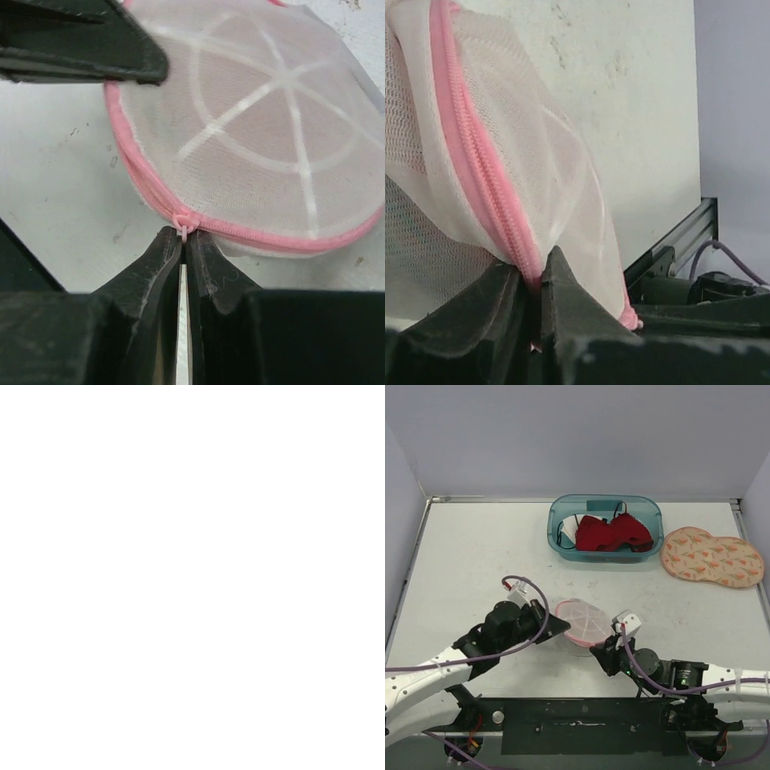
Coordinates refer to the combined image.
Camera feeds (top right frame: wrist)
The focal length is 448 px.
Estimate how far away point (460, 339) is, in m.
0.072
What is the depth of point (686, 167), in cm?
64.8
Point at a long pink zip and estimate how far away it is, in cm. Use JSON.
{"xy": [471, 155], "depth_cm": 11.5}
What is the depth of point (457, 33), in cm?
13.6
